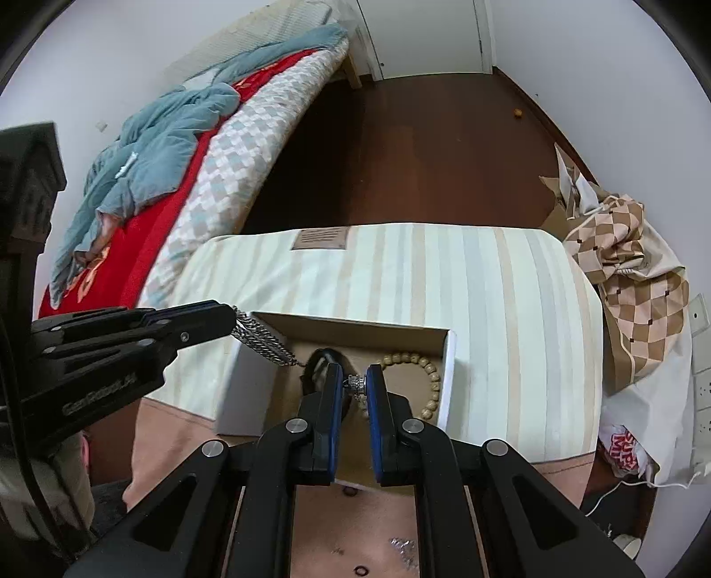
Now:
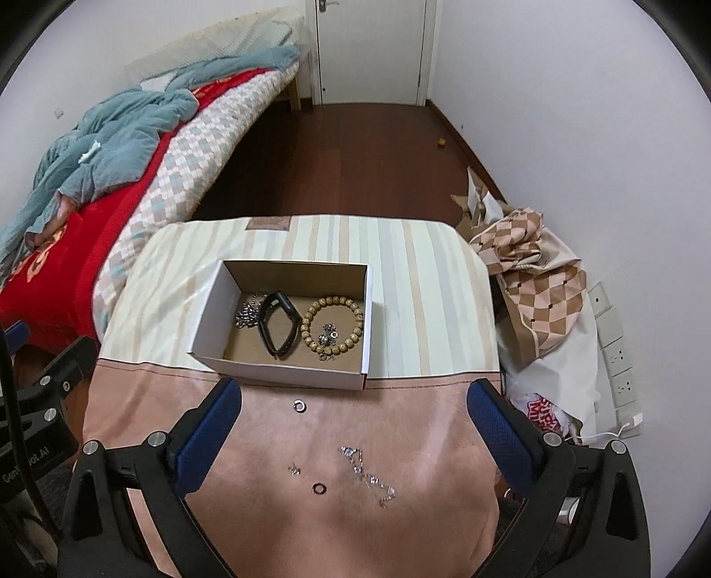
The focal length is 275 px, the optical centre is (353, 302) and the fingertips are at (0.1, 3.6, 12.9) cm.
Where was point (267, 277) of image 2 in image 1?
[314, 330]
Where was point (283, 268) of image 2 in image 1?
[337, 326]
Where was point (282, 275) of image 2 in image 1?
[332, 331]
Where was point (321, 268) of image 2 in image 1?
[387, 330]
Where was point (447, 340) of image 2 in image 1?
[544, 409]
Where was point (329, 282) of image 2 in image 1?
[397, 339]
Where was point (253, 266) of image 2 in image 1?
[298, 321]
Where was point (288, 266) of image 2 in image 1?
[343, 324]
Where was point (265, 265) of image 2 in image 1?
[312, 321]
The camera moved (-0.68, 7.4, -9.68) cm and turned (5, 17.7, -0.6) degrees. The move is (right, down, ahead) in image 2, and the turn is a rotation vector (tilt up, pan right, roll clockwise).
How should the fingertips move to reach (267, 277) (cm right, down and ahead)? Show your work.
Same point in image 1: (314, 330)
Lens distortion: small
With the camera's turn undone = (314, 330) rotated by (-5, -17.7, 0.6) degrees = (218, 358)
Shift in y = 358 - 277 = 81 px
Pixels from centre = 358 - 302 = 56 px
Depth = (focal length * move down - pixels from centre * move ahead) / shift = (275 * 7.4 - 56 * (-9.68)) / 81 = (2035 - (-542.08)) / 81 = 2577.08 / 81 = 31.8 cm
Right of the camera ~ -10.4 cm
Down from the camera ~ -3.0 cm
From the fingertips = (right, down, depth) - fingertips = (-10.4, -3.0, 31.8) - (0.1, 3.6, 12.9) = (-10.5, -6.6, 18.9) cm
If I closed now, would that point be between the fingertips? no
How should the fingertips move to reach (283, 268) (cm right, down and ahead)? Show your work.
Same point in image 1: (337, 326)
Lens distortion: small
With the camera's turn undone = (337, 326) rotated by (-5, -17.7, 0.6) degrees = (246, 353)
Shift in y = 353 - 268 = 85 px
Pixels from centre = 353 - 302 = 51 px
Depth = (focal length * move down - pixels from centre * move ahead) / shift = (275 * 7.4 - 51 * (-9.68)) / 85 = (2035 - (-493.68)) / 85 = 2528.68 / 85 = 29.7 cm
Right of the camera ~ -7.8 cm
Down from the camera ~ -3.7 cm
From the fingertips = (right, down, depth) - fingertips = (-7.8, -3.7, 29.7) - (0.1, 3.6, 12.9) = (-7.9, -7.3, 16.8) cm
If I closed now, would that point be between the fingertips? no
